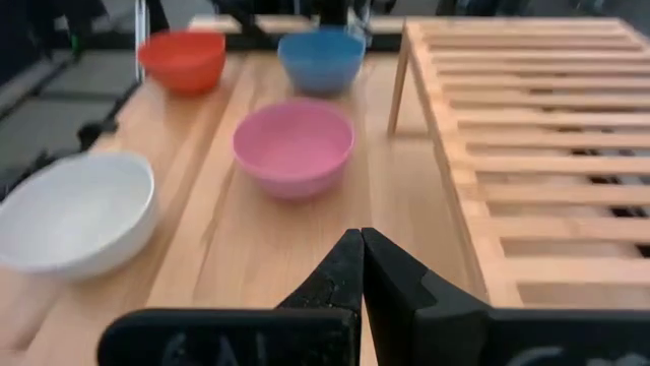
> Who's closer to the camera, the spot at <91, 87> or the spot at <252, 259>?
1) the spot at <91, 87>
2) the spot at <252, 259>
2
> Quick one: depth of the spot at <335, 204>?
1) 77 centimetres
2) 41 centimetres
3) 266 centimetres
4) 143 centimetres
2
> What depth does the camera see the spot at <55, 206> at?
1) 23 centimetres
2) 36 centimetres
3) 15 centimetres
2
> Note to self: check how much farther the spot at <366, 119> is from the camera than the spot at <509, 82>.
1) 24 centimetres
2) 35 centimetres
1
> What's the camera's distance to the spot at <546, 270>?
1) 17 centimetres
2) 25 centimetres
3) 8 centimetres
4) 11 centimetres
1
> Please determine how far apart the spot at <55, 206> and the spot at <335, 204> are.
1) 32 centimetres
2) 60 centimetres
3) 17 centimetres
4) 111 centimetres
1
